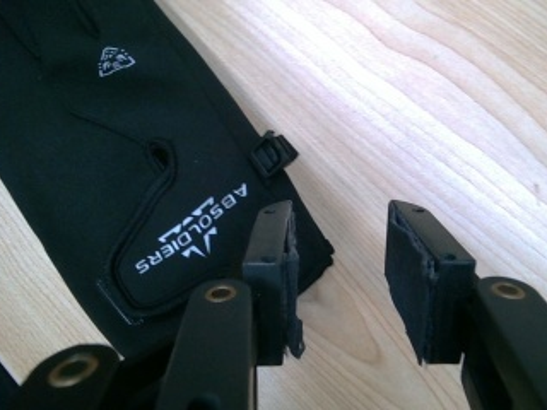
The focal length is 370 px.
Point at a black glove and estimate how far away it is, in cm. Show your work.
Position in the image: (91, 161)
Edge pixels: (26, 216), (220, 85)
Size in the image = √((220 - 26)² + (216 - 85)²) = 234 px
Real size ≈ 9.6 cm
Distance from the camera = focal length × real size / size in the image = 370 × 9.6 / 234 = 15.2 cm
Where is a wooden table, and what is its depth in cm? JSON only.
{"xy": [503, 128], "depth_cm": 17.0}
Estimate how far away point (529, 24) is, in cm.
17.8
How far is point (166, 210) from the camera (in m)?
0.138
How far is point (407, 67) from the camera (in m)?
0.177
